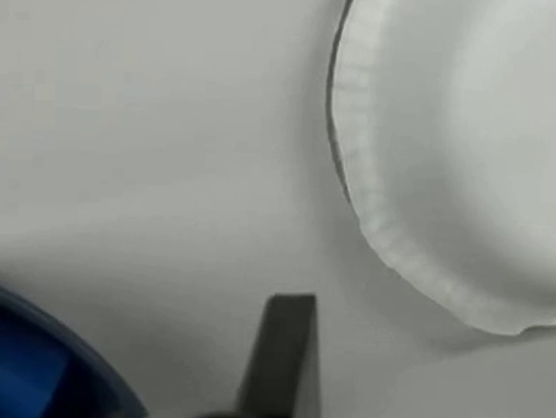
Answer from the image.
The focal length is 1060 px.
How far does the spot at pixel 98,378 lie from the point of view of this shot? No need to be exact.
12 in

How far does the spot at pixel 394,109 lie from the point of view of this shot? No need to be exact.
12 in

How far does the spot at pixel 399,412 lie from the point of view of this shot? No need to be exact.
14 in

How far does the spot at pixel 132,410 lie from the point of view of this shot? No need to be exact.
12 in

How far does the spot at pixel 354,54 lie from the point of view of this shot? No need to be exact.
12 in

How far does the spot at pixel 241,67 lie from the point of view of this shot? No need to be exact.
12 in

